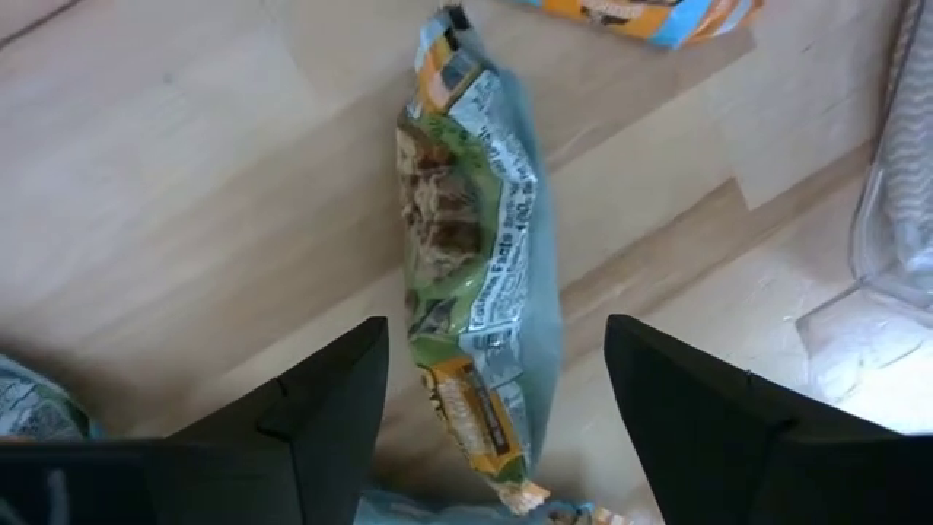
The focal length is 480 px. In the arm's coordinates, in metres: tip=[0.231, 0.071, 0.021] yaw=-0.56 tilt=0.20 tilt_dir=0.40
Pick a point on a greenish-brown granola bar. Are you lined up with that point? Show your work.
Greenish-brown granola bar: pixel (475, 277)
Where the gripper would land: (501, 325)
Error right in the image ≈ -0.006 m
Error up in the image ≈ 0.014 m
Image right, in the arm's axes = (cos(yaw), sin(yaw)) = (cos(-0.56), sin(-0.56)) = (0.847, -0.531)
Image up, in the arm's axes = (-sin(yaw), cos(yaw)) = (0.531, 0.847)
Move = error right * image right + error up * image up = -0.006 * (0.847, -0.531) + 0.014 * (0.531, 0.847) = (0.002, 0.015) m
New position = tip + move = (0.231, 0.071) + (0.002, 0.015) = (0.233, 0.086) m
Length of the move = sqrt(0.002^2 + 0.015^2) = 0.015 m
Lined up (within 0.02 m)? 0.015 < 0.02, so yes
